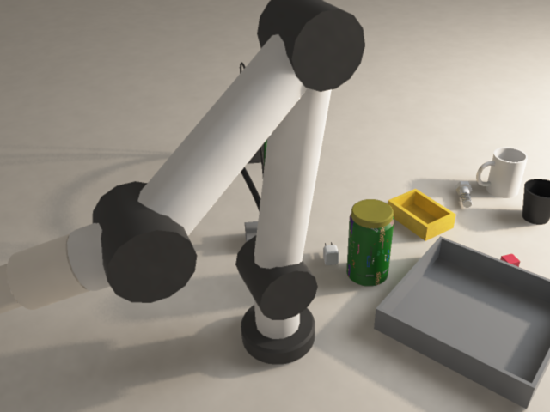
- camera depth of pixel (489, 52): 6.5 feet.
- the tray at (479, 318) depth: 3.1 feet.
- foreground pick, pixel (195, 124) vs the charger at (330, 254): The charger at (330, 254).
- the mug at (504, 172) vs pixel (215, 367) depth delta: 1.1 feet.
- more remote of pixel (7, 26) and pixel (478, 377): Pixel (7, 26).
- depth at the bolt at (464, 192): 4.0 feet.
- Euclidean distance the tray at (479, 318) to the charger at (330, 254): 0.9 feet.
